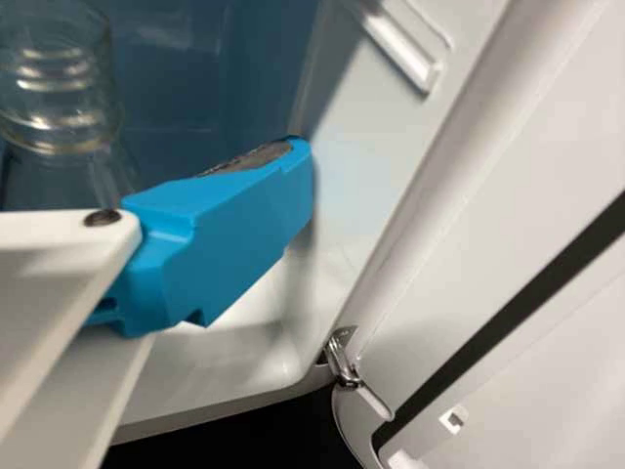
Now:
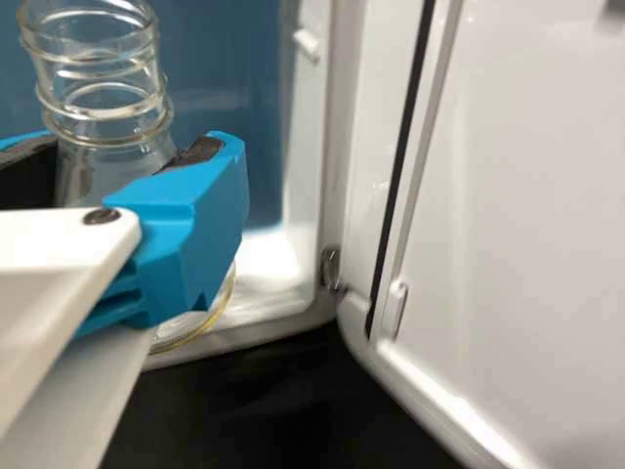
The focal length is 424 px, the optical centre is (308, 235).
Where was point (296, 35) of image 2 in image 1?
[375, 23]
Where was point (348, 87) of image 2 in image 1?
[467, 152]
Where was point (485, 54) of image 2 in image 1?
out of view
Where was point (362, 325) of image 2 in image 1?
[371, 429]
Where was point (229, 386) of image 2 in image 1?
out of view
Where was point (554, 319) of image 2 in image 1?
out of view
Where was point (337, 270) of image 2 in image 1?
[346, 353]
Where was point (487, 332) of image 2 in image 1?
out of view
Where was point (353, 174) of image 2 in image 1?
[424, 266]
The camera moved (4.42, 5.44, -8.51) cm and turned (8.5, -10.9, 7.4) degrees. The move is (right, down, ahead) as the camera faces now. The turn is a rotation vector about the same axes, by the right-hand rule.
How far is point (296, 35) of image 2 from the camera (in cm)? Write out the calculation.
Match in image 1: (375, 23)
Lens distortion: small
With the camera's turn undone = (375, 23) rotated by (-8.5, 10.9, -7.4) degrees = (430, 78)
Disparity in x = 430 - 296 = 134 px
Pixels from centre = 430 - 308 = 122 px
Depth = (focal length × move right - pixels from centre × move ahead) / disparity = (424 × 4.42 - 122 × (-8.51)) / 134 = (1874.08 - (-1038.22)) / 134 = 2912.3 / 134 = 21.7 cm
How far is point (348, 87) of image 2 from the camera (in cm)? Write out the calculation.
Match in image 1: (467, 152)
Lens distortion: small
With the camera's turn undone = (467, 152) rotated by (-8.5, 10.9, -7.4) degrees = (553, 185)
Disparity in x = 553 - 348 = 205 px
Pixels from centre = 553 - 308 = 245 px
Depth = (focal length × move right - pixels from centre × move ahead) / disparity = (424 × 4.42 - 245 × (-8.51)) / 205 = (1874.08 - (-2084.95)) / 205 = 3959.03 / 205 = 19.3 cm
